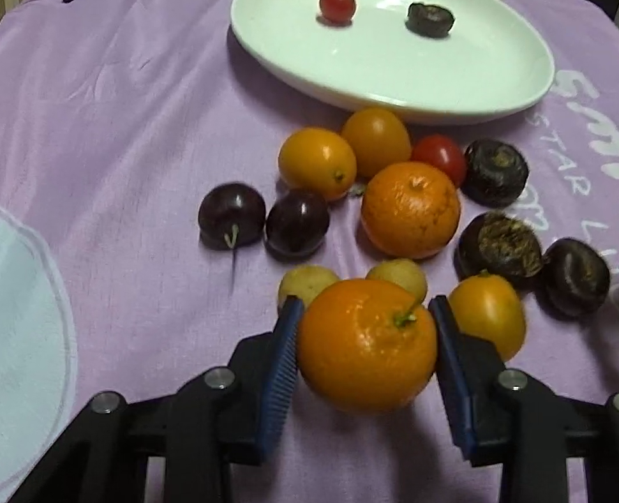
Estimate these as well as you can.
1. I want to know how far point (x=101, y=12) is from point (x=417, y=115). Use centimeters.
35.6
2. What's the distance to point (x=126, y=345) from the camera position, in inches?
5.9
